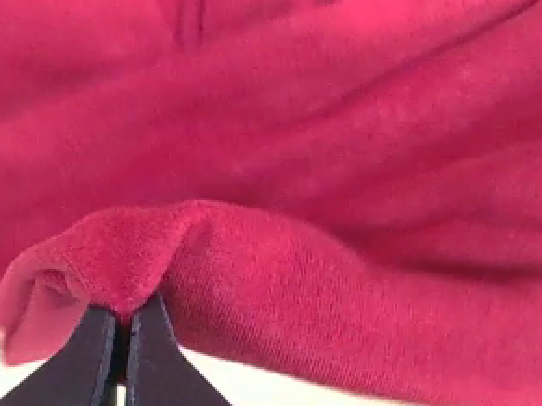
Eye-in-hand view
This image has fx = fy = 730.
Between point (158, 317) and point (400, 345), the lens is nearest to point (158, 317).
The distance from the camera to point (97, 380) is 9.3 centimetres.
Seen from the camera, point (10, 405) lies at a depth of 8.4 centimetres.
